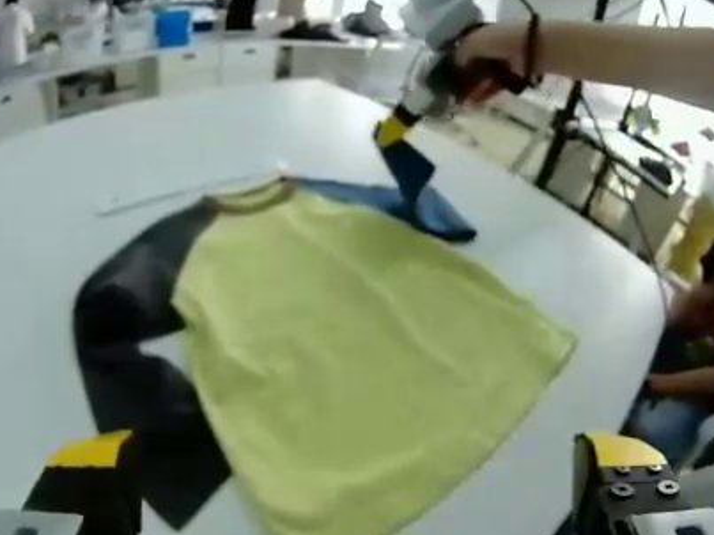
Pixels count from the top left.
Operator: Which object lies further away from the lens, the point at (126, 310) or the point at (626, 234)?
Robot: the point at (626, 234)
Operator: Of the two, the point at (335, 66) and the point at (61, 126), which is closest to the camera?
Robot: the point at (61, 126)
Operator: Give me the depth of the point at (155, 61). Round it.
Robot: 1.77 m
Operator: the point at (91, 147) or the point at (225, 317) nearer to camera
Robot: the point at (225, 317)
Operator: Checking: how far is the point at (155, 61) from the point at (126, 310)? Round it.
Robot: 2.20 m
